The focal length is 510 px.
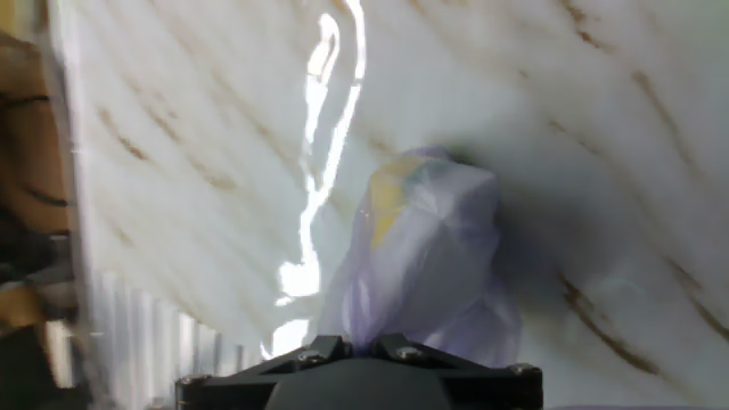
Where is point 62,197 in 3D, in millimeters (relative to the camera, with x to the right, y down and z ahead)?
(-1271, -12, 2148)

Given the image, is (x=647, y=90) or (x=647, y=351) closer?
(x=647, y=90)

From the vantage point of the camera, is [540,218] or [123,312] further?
[123,312]

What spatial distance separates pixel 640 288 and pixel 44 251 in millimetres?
2215

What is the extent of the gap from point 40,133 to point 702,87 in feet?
7.351

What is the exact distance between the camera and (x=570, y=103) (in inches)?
14.71

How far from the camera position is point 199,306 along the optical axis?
70.4 centimetres

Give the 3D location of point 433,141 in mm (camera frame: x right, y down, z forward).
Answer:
(56, -50, 440)

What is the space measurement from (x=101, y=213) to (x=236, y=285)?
25.2 cm

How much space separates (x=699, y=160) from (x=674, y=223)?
4.9 cm

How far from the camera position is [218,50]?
0.527 meters

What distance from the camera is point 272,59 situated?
0.495 m

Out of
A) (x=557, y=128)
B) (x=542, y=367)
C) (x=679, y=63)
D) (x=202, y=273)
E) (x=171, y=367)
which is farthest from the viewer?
(x=171, y=367)

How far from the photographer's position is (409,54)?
423 mm

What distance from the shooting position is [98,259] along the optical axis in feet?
2.591

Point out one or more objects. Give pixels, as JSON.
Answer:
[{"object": "bag", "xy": [427, 256]}]

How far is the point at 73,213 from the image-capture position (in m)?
0.778

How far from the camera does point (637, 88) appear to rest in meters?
0.349
